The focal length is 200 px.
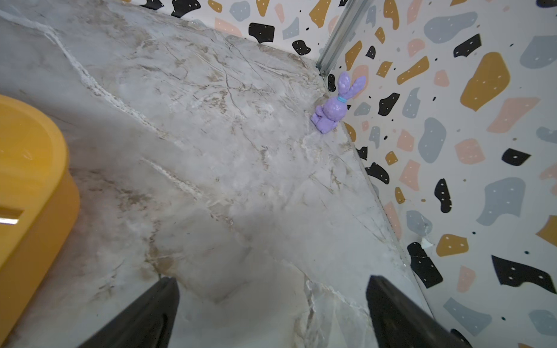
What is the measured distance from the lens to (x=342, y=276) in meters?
0.217

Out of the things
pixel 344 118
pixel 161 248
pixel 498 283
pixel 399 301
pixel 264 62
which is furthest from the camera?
pixel 344 118

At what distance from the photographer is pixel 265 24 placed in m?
0.396

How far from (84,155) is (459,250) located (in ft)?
1.437

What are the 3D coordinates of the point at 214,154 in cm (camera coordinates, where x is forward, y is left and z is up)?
(23.1, 7.4, 2.1)

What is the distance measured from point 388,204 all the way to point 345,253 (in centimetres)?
17.4

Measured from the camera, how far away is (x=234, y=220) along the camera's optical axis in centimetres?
20.2

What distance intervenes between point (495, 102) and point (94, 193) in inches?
16.52

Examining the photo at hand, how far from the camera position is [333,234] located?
24.0cm

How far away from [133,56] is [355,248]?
1.191 feet

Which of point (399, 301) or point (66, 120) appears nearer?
point (399, 301)

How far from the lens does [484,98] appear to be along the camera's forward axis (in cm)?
24.4

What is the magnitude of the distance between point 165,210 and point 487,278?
37.2 cm

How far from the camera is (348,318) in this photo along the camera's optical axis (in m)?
0.198

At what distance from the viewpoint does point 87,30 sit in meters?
0.250

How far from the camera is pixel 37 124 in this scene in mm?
115

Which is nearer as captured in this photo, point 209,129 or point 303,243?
point 303,243

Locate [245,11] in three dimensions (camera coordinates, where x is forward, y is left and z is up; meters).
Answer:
(0.372, 0.061, 0.284)

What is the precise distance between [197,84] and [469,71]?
35.3 cm

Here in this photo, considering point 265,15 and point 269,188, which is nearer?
point 269,188

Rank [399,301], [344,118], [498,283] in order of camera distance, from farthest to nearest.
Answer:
[344,118], [498,283], [399,301]

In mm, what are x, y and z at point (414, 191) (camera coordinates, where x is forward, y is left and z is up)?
(322, -214, -25)

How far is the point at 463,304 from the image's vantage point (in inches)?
10.58
